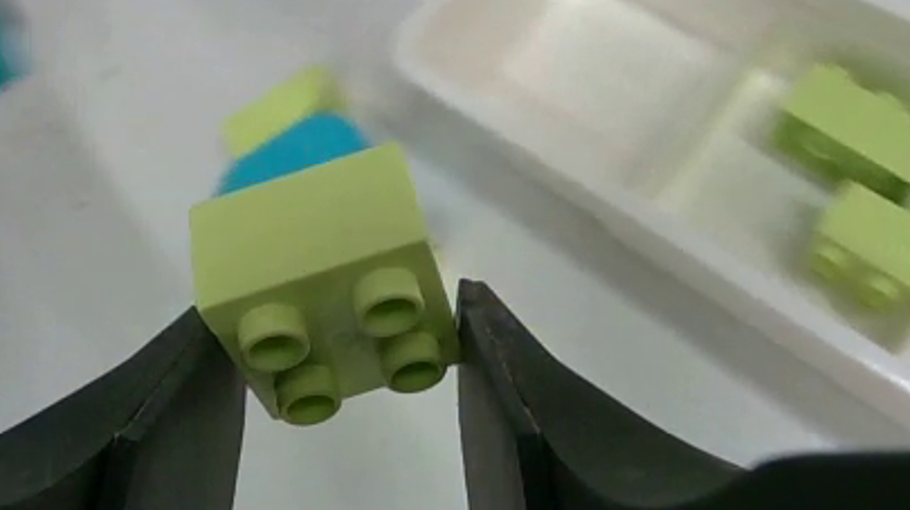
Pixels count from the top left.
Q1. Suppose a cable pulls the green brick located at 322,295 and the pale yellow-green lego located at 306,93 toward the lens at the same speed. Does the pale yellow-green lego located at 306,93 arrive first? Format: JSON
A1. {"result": "no"}

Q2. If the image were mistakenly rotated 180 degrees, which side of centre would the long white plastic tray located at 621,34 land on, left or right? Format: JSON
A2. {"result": "left"}

